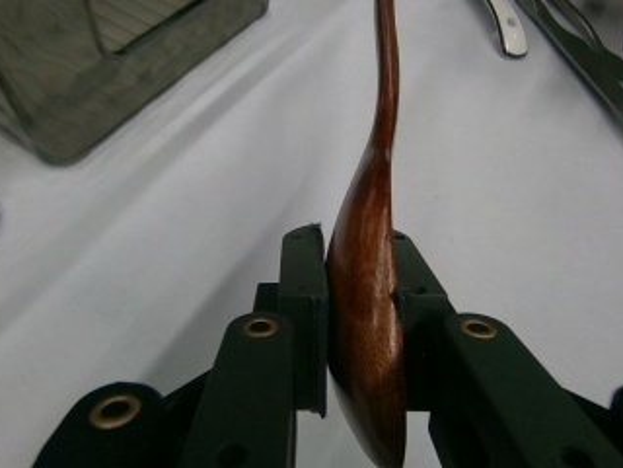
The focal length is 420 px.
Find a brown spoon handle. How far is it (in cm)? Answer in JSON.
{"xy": [366, 332], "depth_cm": 7.5}
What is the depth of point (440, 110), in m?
0.21
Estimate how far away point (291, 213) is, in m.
0.17
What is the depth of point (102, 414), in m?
0.06
